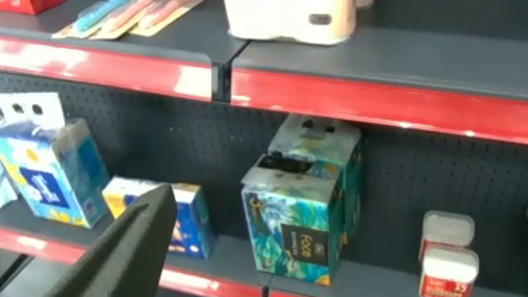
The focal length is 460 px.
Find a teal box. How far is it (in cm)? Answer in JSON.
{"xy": [290, 187], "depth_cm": 65.8}
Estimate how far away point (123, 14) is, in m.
0.564
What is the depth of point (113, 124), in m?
0.970
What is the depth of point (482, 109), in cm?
45.3
